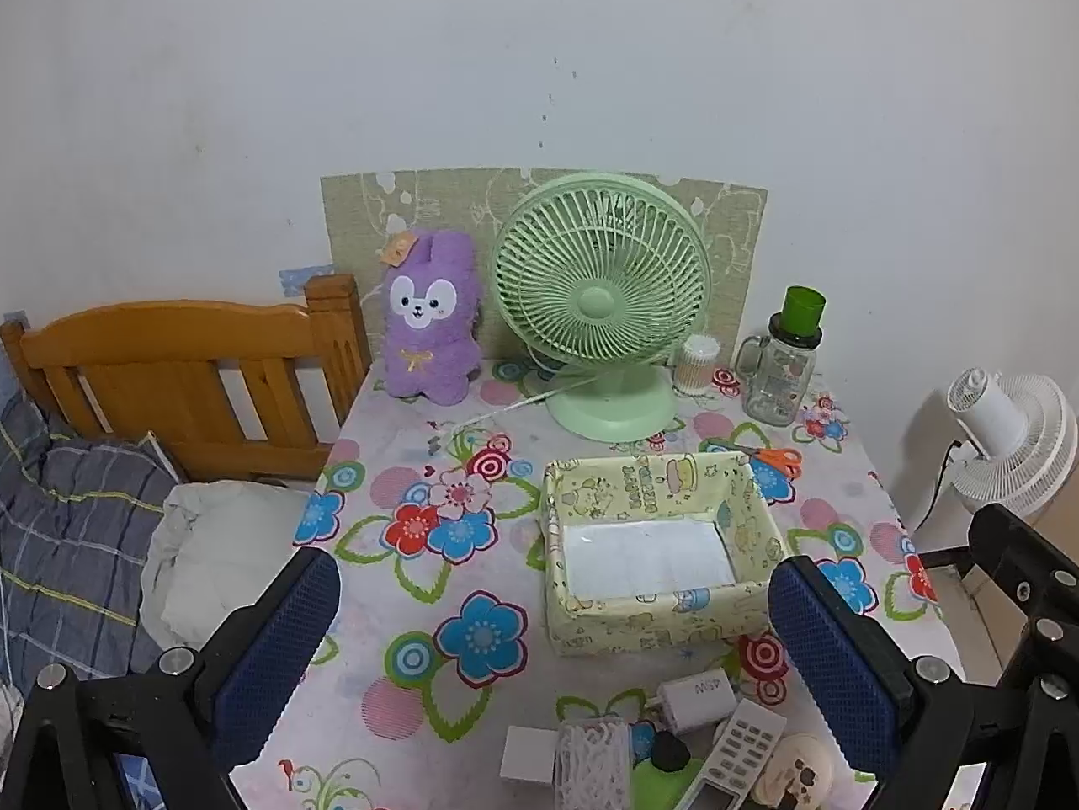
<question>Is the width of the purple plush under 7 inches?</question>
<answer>yep</answer>
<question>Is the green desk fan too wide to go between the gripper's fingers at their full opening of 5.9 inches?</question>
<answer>yep</answer>
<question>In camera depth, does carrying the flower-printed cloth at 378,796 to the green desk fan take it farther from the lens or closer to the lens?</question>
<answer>farther</answer>
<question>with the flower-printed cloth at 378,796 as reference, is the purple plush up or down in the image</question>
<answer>up</answer>
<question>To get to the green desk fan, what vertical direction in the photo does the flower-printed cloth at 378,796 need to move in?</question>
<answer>up</answer>
